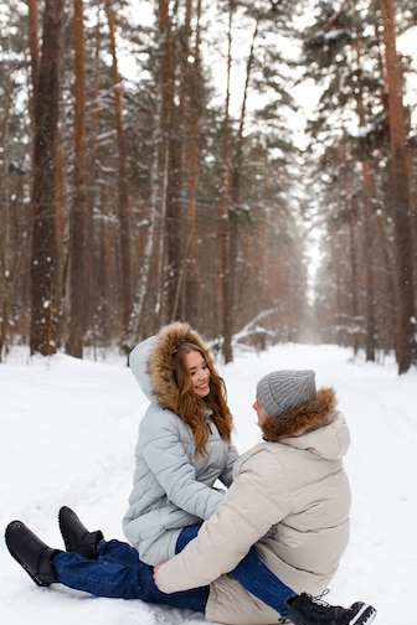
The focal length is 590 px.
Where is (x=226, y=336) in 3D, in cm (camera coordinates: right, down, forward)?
(59, 79, 1938)

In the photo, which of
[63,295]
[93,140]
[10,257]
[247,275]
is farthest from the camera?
[247,275]

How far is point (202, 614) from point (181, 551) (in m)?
0.41

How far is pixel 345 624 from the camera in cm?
229

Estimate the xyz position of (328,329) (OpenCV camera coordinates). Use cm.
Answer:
(1373, 191, 6781)

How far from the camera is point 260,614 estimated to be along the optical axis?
268 centimetres

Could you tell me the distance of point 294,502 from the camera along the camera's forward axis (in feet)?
8.01

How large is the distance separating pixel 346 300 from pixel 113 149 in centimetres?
3028

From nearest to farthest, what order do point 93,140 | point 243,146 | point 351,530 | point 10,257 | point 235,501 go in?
point 235,501 → point 351,530 → point 10,257 → point 93,140 → point 243,146

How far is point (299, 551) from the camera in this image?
8.32 ft

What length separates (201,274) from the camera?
977 inches

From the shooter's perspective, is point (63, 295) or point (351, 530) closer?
point (351, 530)

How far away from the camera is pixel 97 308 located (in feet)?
68.5

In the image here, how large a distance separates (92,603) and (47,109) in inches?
357

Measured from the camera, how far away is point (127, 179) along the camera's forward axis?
688 inches

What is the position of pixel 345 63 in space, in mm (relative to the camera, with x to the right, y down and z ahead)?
(4027, -7313, 17286)

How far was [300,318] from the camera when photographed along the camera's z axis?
75.4 m

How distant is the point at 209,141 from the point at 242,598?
19149mm

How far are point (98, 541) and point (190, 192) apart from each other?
53.3 ft

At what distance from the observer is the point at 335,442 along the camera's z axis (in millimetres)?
2474

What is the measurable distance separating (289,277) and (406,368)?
43204 mm

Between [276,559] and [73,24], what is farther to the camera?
[73,24]

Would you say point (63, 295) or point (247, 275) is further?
point (247, 275)
